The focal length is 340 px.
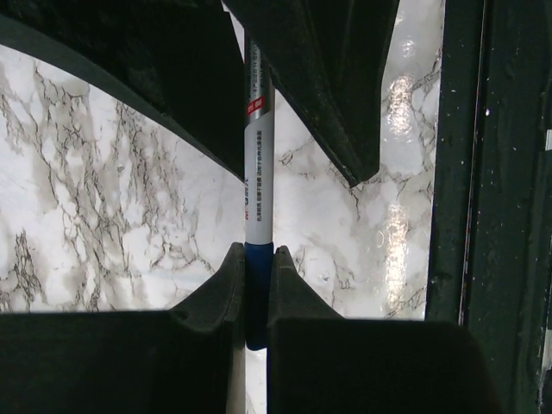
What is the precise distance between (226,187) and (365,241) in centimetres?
12.9

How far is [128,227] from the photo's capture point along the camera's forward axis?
1.019 feet

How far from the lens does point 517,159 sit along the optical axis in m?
0.271

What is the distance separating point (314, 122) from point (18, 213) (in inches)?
13.83

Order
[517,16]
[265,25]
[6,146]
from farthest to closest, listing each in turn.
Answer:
1. [6,146]
2. [517,16]
3. [265,25]

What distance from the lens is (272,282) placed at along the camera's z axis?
10.1 centimetres

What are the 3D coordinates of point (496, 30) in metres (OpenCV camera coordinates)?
(0.172, -0.142, 0.263)

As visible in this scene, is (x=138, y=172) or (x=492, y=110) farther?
(x=138, y=172)

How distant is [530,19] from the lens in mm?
259

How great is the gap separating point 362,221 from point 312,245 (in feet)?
0.156

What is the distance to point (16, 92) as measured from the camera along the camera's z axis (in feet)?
1.010

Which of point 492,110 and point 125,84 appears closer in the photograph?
point 125,84

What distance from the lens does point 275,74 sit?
73 mm

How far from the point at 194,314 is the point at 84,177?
0.290m

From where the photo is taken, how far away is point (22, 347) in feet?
0.103

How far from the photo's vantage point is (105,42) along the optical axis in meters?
0.085

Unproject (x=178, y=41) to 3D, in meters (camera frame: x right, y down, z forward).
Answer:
(-0.031, -0.052, 0.103)

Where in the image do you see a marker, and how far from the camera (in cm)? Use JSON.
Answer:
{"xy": [257, 172], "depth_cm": 11.4}
